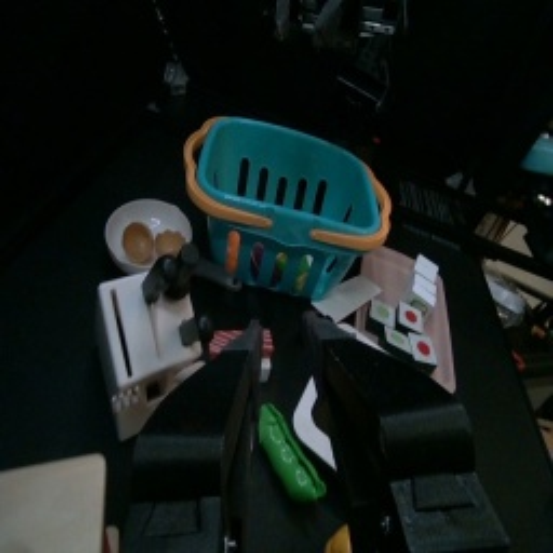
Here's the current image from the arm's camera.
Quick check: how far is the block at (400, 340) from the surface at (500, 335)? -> Somewhere around 0.227 m.
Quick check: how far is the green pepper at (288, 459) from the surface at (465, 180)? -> Somewhere around 0.790 m.
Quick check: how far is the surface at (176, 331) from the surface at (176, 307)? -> Somewhere around 0.015 m.
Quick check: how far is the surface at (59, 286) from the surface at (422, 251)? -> Somewhere around 0.612 m.
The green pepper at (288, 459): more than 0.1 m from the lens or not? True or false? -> true
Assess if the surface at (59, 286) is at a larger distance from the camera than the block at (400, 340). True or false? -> false
